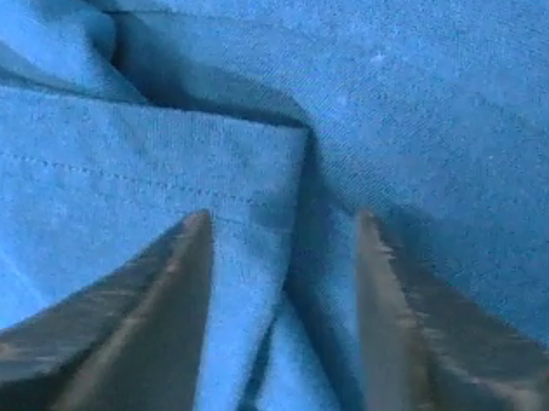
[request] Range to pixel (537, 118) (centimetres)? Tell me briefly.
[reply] Pixel (537, 118) has a depth from the camera of 12.9 cm.
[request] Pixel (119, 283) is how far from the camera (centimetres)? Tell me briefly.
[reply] Pixel (119, 283) sits 10.4 cm from the camera.
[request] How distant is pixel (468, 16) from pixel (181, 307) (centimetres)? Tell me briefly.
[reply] The distance separating pixel (181, 307) and pixel (468, 16) is roughly 7.5 cm.
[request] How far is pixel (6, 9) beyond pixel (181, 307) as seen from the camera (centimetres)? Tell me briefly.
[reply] In this image, pixel (6, 9) is behind pixel (181, 307) by roughly 4.6 cm.
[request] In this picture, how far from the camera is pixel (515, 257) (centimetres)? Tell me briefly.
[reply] The distance between the lens and pixel (515, 257) is 14.4 cm.
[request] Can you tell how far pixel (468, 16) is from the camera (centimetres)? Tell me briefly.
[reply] Pixel (468, 16) has a depth from the camera of 12.6 cm.
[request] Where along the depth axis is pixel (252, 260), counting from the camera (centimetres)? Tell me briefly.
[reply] The distance between the lens and pixel (252, 260) is 17.0 cm.
